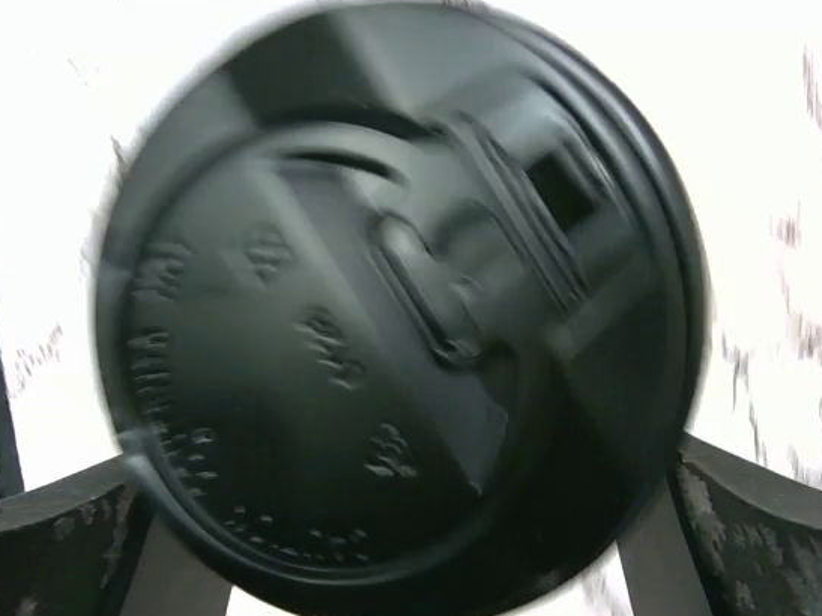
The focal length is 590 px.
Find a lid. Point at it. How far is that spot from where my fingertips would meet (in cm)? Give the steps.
Where the fingertips would meet: at (427, 407), depth ≈ 14.9 cm
Lid: at (403, 310), depth ≈ 7.4 cm
Forward = object depth − fingertip depth = 7.4 − 14.9 = -7.5 cm
Right of the fingertips ≈ 0.0 cm
Down from the fingertips ≈ -2.2 cm
Straight-line distance = √(forward² + right² + down²) = √((-7.5)² + 0.0² + (-2.2)²) = 7.8 cm
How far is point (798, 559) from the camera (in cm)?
6.3
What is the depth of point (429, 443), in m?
0.074
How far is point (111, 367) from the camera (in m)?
0.081
